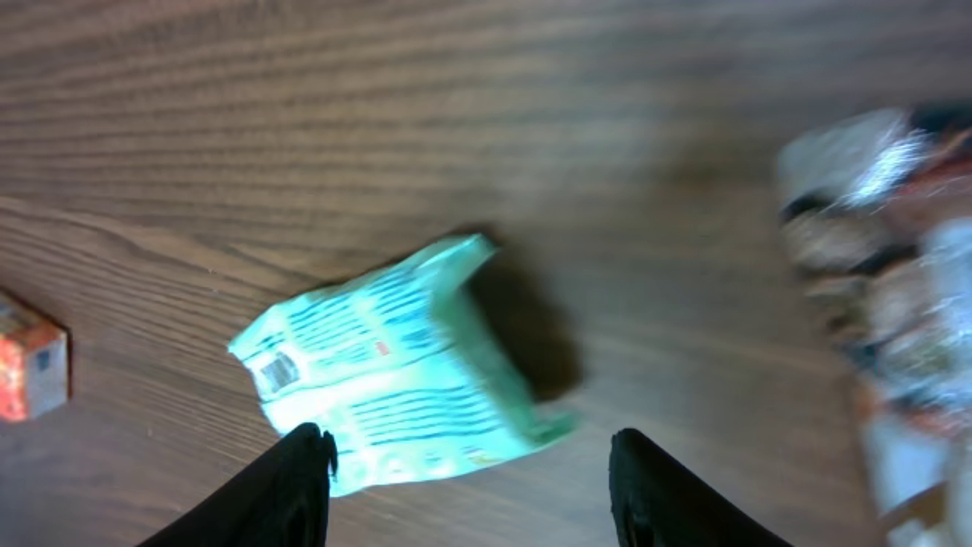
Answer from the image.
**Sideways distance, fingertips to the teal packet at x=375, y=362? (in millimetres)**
Left by 34 millimetres.

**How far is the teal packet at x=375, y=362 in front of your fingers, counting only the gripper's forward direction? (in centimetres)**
5.8 centimetres.

